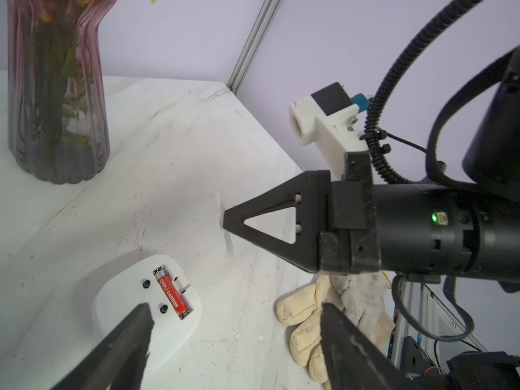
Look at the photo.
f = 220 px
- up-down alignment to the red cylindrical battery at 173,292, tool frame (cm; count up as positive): -11
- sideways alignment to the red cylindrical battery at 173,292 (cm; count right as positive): -7
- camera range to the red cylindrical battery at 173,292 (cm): 24
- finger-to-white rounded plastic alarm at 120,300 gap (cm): 17
